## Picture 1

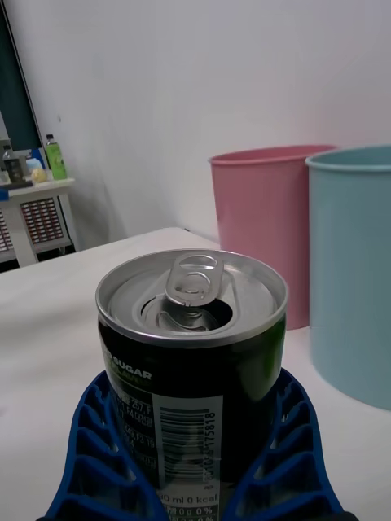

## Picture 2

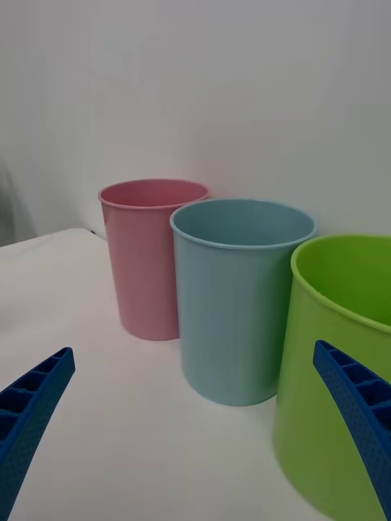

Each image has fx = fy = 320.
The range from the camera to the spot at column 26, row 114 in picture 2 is 1029 mm.
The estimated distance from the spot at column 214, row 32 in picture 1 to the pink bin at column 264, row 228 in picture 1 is 425 mm.
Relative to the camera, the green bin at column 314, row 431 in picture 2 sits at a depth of 269 mm.
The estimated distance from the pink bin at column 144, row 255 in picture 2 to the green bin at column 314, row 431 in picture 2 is 282 mm.
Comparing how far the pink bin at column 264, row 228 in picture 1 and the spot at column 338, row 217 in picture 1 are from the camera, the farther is the pink bin at column 264, row 228 in picture 1.
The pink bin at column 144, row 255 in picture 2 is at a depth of 436 mm.
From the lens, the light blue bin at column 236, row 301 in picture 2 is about 326 mm away.
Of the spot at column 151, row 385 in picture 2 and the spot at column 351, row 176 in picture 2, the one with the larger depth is the spot at column 151, row 385 in picture 2.
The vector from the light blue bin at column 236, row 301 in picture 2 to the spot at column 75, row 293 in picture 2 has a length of 415 mm.
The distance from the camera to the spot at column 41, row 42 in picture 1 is 1763 mm.
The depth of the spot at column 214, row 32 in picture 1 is 567 mm.
